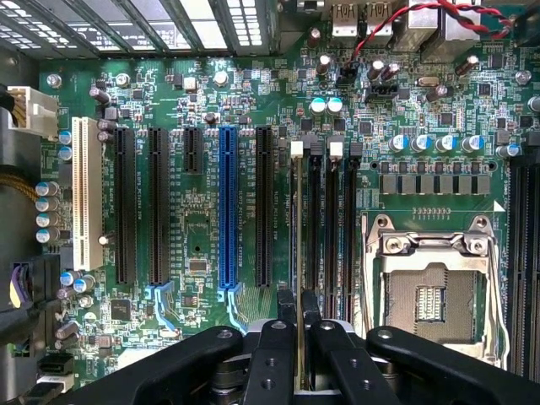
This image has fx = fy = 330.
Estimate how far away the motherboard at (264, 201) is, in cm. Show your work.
Actual span ~ 27.0 cm
Edges: (42, 212), (509, 190)
Span in pixels = sqrt((509 - 42)**2 + (212 - 190)**2) = 468 px
Distance = focal length * actual span / span in pixels = 330 * 27.0 / 468 = 19.0 cm
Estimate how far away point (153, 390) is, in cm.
7.8
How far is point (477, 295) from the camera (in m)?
0.188
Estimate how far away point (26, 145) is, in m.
0.192
